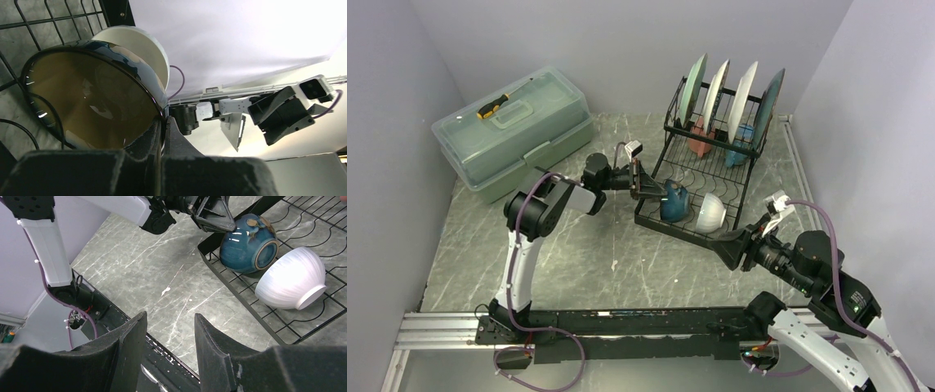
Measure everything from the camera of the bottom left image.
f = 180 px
How much lateral travel brings the tool tip in line with the blue bowl at pixel (x=245, y=243)?
Answer: My estimate is 5.1 in right.
How far past the fingertips, in the pointing direction, is the blue bowl at pixel (x=245, y=243)?
Answer: 7.7 in along the approach axis.
